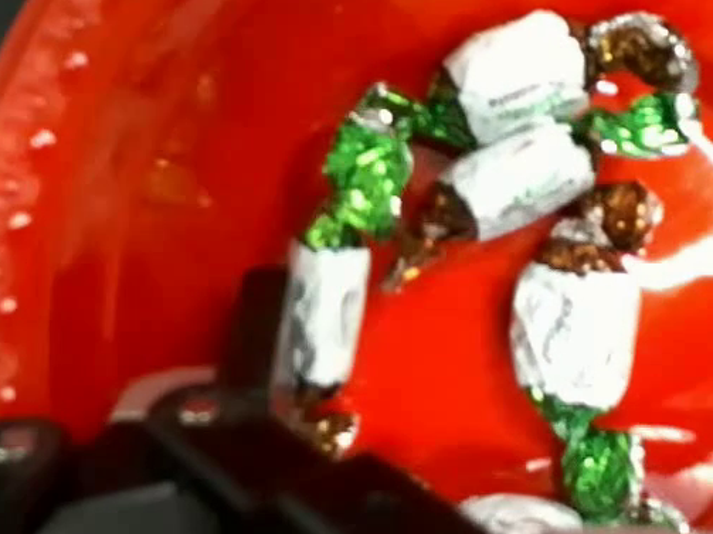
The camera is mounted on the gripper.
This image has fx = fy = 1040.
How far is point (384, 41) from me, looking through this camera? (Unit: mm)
164 mm or so.
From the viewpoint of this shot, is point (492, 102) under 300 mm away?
yes
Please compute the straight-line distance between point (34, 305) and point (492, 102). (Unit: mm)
78 mm
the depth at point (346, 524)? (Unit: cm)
Looks like 9.1 cm.
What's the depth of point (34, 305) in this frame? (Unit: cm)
It's about 12.7 cm away.
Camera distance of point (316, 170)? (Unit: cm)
Roughly 16.7 cm.
